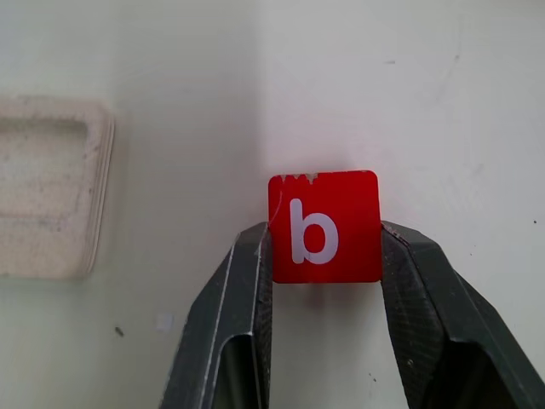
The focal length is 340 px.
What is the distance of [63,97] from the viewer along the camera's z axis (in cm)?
11.1

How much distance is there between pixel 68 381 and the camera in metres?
0.098

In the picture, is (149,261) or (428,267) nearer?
(428,267)

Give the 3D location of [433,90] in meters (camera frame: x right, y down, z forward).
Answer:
(0.057, -0.039, 0.114)

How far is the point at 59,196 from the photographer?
0.337 ft

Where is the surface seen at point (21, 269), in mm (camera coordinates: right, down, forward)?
(-75, 20, 101)

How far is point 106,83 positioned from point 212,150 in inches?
1.69

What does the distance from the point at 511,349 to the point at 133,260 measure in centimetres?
9.5

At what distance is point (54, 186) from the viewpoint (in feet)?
0.337

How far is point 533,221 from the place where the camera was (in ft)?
0.343

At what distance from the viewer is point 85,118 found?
0.351 feet

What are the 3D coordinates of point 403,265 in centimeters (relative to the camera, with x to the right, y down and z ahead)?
(3.1, 1.4, 7.7)

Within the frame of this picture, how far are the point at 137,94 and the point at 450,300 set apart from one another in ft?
0.349

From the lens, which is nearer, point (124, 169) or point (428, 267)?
point (428, 267)

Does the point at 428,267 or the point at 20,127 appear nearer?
the point at 428,267

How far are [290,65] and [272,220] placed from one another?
0.184ft

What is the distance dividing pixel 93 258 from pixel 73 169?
0.028 m

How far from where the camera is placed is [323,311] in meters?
0.096

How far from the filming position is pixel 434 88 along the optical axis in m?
0.114

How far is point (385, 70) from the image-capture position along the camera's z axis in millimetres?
115

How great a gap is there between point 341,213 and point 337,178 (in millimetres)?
10
